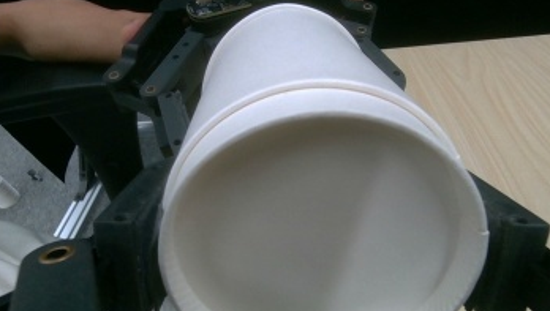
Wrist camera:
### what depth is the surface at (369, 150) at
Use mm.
61 mm

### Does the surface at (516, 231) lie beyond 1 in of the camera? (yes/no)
Yes

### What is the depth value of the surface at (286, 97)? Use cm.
6.0 cm

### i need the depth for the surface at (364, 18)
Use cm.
20.4 cm

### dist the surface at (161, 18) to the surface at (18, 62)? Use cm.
28.2 cm

